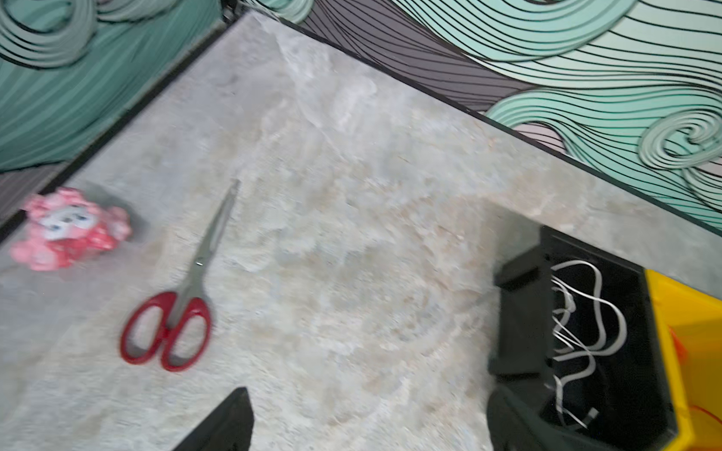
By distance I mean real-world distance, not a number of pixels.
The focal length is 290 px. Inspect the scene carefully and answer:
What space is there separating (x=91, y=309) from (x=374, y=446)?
0.26m

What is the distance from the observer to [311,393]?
0.25 meters

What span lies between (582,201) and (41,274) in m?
0.63

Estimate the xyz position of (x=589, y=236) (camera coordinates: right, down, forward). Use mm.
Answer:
(325, 14, 401)

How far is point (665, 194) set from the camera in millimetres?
493

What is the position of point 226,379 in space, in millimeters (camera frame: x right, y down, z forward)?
(-111, 119, 241)

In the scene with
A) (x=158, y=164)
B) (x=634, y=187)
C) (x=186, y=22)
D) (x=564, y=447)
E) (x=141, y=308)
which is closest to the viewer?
(x=564, y=447)

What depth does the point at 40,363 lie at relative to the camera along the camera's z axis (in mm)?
221

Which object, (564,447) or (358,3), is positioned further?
(358,3)

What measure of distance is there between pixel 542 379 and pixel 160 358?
297 mm

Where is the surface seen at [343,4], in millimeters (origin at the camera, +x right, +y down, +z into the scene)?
(-25, -310, 445)

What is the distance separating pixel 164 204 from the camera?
0.29 meters

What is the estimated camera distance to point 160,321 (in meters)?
0.24

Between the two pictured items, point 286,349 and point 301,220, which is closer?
point 286,349

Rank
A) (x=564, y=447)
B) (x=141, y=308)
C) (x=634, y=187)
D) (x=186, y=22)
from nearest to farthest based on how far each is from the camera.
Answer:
(x=564, y=447)
(x=141, y=308)
(x=186, y=22)
(x=634, y=187)

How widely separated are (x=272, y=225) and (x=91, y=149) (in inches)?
7.76

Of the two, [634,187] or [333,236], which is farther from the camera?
[634,187]

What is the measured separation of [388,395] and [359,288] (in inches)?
3.73

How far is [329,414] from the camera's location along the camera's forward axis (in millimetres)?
244

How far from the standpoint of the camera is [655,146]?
17.54 inches

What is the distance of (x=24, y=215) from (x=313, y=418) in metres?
0.28

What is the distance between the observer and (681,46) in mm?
352

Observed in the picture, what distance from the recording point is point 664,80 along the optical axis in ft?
1.25
